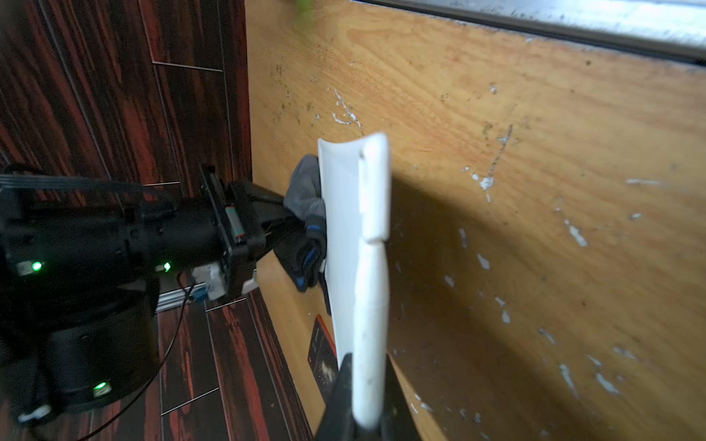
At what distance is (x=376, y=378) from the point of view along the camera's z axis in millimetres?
62

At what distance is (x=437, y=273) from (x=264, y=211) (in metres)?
0.160

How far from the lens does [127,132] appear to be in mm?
495

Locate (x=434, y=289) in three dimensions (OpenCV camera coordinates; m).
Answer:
(0.051, 0.043, 0.168)

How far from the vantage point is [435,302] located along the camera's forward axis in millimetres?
169

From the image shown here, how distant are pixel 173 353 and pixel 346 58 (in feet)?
2.561

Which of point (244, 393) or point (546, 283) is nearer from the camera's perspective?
point (546, 283)

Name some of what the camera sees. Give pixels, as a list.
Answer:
- tablet (343,229)

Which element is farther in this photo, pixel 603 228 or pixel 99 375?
pixel 99 375

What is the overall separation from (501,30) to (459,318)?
0.476 ft

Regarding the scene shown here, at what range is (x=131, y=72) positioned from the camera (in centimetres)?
45.0

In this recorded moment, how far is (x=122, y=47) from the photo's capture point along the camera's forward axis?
0.427 metres

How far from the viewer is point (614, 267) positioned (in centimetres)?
9.5

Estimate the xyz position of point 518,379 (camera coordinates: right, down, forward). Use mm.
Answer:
(84, 78, 131)

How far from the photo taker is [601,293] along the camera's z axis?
9.9cm

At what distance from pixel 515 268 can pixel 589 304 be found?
0.029m

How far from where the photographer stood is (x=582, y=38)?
9.2cm

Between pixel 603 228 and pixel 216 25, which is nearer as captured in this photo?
pixel 603 228
